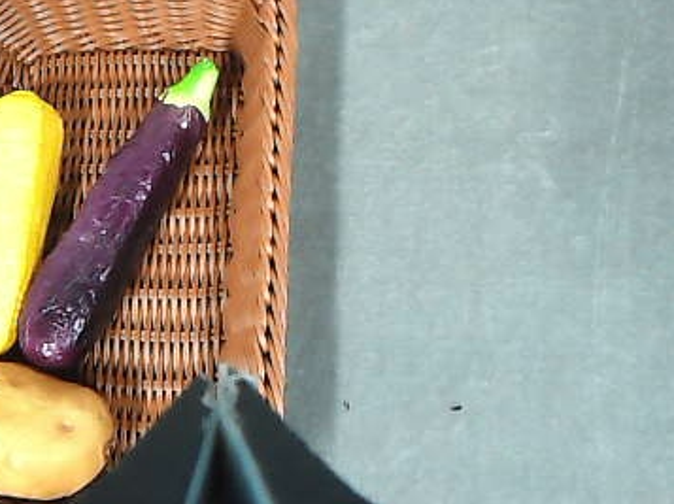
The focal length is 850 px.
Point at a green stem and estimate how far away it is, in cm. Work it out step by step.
Pixel: (193, 87)
Edges: (186, 107), (207, 58)
Span in the image = √((207 - 186)² + (107 - 58)²) = 53 px
True span ≈ 2.7 cm
Depth = focal length × true span / span in the image = 850 × 2.7 / 53 = 43.3 cm
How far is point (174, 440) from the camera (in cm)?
10.3
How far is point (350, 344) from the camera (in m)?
0.430
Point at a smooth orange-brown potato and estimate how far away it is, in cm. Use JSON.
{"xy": [16, 429], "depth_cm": 37.4}
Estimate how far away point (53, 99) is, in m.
0.466
